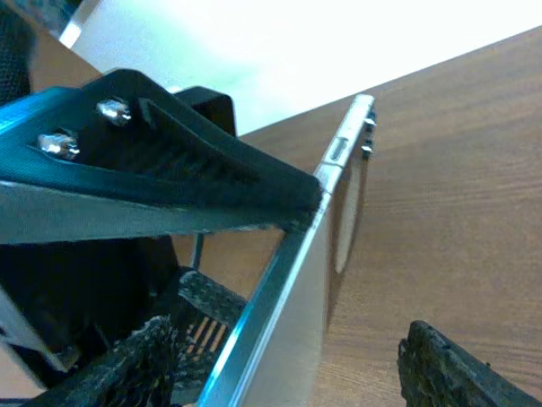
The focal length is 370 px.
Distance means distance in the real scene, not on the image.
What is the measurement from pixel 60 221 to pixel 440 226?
1.185 ft

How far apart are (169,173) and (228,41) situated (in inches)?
23.27

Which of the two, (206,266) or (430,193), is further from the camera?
(206,266)

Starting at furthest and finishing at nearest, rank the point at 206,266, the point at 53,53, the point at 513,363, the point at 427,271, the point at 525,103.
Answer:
the point at 53,53 → the point at 206,266 → the point at 525,103 → the point at 427,271 → the point at 513,363

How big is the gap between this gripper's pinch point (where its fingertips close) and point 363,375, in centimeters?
28.6

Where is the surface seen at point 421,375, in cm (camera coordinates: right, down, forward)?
(3.5, 3.9, 8.1)

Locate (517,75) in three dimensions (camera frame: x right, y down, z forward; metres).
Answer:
(0.289, -0.150, 0.408)

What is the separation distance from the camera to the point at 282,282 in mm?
82

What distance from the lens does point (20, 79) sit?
0.174 m

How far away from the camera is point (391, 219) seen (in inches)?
16.49

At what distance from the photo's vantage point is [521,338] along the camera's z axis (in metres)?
0.267

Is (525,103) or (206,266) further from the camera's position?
(206,266)

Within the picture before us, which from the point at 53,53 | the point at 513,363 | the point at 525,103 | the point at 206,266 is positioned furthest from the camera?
the point at 53,53

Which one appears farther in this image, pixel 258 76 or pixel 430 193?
pixel 258 76

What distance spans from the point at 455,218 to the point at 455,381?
0.335 metres

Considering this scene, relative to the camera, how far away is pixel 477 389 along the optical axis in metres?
0.059

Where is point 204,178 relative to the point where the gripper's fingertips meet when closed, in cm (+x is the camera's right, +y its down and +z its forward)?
(-2.3, -4.1, 0.4)

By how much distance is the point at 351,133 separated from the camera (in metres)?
0.111

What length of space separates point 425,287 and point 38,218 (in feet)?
1.101

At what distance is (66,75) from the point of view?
2.540ft

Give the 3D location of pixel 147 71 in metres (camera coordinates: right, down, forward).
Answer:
(-0.256, -0.275, 0.777)

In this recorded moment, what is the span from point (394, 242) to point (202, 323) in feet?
0.958

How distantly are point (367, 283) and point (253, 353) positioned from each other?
1.124 feet

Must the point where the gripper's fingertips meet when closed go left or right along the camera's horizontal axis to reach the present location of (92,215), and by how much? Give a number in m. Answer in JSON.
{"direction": "left", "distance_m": 0.046}

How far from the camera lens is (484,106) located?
0.417m

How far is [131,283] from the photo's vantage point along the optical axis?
0.510ft

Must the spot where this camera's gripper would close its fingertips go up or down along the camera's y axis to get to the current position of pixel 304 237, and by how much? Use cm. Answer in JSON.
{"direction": "up", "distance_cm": 2.6}
